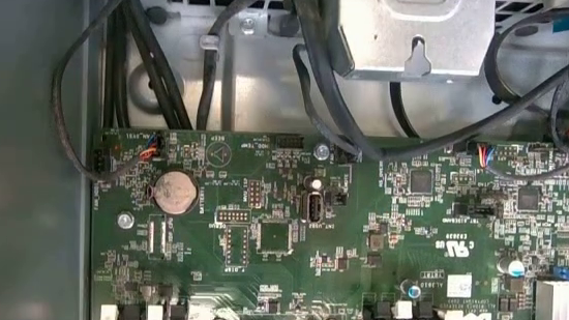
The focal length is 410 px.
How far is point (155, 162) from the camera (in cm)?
19.8
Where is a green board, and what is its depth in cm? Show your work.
Location: (287, 238)
Edge pixels: (92, 267), (532, 288)
Span in the image = sqrt((532 - 92)^2 + (288 - 267)^2) = 441 px
Physical span ≈ 22.5 cm
Depth = focal length * physical span / span in the image = 410 * 22.5 / 441 = 20.9 cm
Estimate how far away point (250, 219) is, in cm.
20.2
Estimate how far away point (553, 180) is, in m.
0.21
